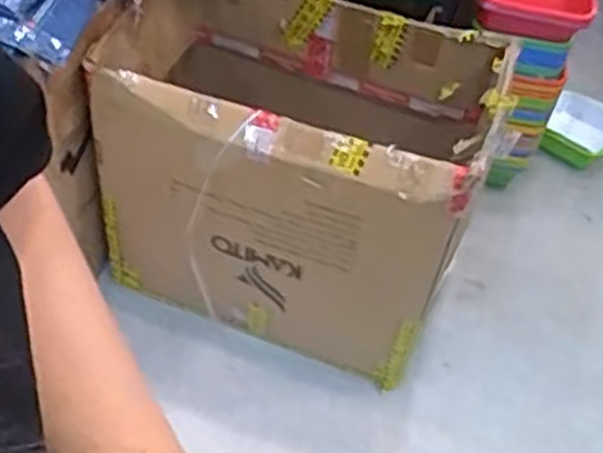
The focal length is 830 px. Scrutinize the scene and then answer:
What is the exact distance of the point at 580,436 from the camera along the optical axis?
1589 millimetres

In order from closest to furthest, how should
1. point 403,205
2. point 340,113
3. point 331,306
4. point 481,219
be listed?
1. point 403,205
2. point 331,306
3. point 340,113
4. point 481,219

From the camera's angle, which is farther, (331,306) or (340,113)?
(340,113)

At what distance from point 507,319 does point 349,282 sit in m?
0.495

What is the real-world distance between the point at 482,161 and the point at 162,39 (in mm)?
615

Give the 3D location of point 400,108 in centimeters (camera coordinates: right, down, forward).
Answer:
(17.9, -21.6, 154.6)

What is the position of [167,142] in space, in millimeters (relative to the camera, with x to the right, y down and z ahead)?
(-208, -130, 1273)

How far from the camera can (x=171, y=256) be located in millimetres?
1482

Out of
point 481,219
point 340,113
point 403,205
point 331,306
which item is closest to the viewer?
point 403,205

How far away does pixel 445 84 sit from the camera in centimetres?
147.1

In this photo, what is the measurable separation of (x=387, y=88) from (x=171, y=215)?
0.461 meters

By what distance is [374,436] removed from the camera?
1471 millimetres

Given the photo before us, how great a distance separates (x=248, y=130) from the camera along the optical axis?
123.1 centimetres

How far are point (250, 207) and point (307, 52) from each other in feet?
1.206

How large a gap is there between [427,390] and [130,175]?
0.670m

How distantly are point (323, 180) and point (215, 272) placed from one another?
1.114ft

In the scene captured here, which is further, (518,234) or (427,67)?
(518,234)

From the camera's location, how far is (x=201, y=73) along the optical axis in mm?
1636

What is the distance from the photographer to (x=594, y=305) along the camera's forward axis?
1.821 m

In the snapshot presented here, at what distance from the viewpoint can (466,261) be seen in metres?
1.728

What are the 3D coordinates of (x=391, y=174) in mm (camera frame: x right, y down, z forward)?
(128, -75, 1213)

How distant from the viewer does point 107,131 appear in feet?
4.335

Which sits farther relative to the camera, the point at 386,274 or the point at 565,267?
the point at 565,267
